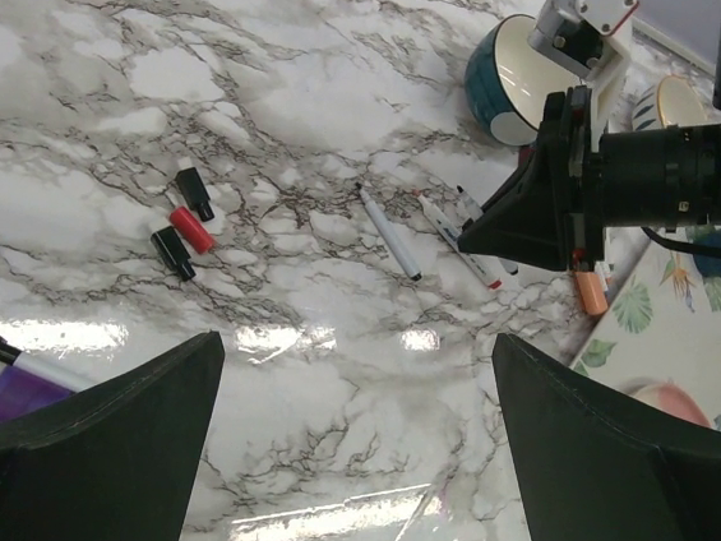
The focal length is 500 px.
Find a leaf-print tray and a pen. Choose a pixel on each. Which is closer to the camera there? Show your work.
Leaf-print tray: pixel (679, 331), depth ≈ 56.9 cm
Pen: pixel (388, 232), depth ≈ 38.7 cm
Compare the depths: 38.7 < 56.9
Answer: pen
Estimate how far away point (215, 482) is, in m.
0.296
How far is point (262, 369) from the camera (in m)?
0.324
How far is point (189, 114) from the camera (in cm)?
33.0
